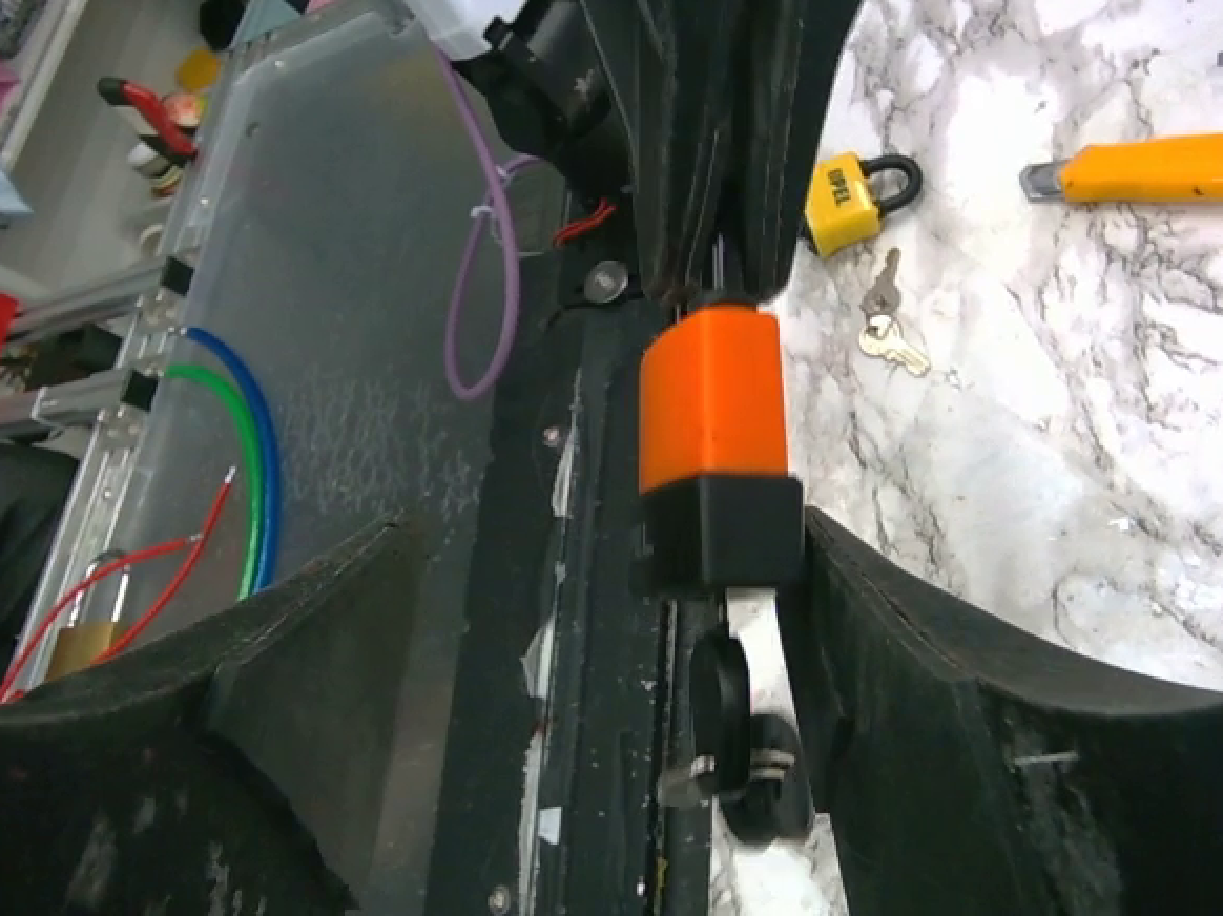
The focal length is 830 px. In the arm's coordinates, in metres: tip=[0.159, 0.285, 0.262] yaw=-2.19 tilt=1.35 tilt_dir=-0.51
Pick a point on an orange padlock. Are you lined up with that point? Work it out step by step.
Orange padlock: pixel (713, 402)
Spot straight below the gripper: (891, 690)
Error right in the image ≈ 0.034 m (measured parallel to the ground, though from here the point appears left of the landing spot)
Error up in the image ≈ 0.004 m
Image right, in the arm's axes = (cos(yaw), sin(yaw)) = (cos(-2.19), sin(-2.19)) = (-0.580, -0.814)
Image up, in the arm's axes = (-sin(yaw), cos(yaw)) = (0.814, -0.580)
Move = error right × image right + error up × image up = 0.034 × (-0.580, -0.814) + 0.004 × (0.814, -0.580) = (-0.016, -0.030) m
New position = tip + move = (0.159, 0.285) + (-0.016, -0.030) = (0.143, 0.255) m
Length of the move = √((-0.016)² + (-0.030)²) = 0.034 m
Lined up (within 0.02 m)? 0.034 ≥ 0.02, so no
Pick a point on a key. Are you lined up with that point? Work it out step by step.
Key: pixel (738, 715)
Spot straight below the gripper: (891, 690)
Error right in the image ≈ 0.029 m (measured parallel to the ground, though from here the point appears left of the landing spot)
Error up in the image ≈ -0.036 m
Image right, in the arm's axes = (cos(yaw), sin(yaw)) = (cos(-2.19), sin(-2.19)) = (-0.580, -0.814)
Image up, in the arm's axes = (-sin(yaw), cos(yaw)) = (0.814, -0.580)
Move = error right × image right + error up × image up = 0.029 × (-0.580, -0.814) + (-0.036) × (0.814, -0.580) = (-0.046, -0.003) m
New position = tip + move = (0.159, 0.285) + (-0.046, -0.003) = (0.113, 0.282) m
Length of the move = √((-0.046)² + (-0.003)²) = 0.046 m
Lined up (within 0.02 m)? 0.046 ≥ 0.02, so no
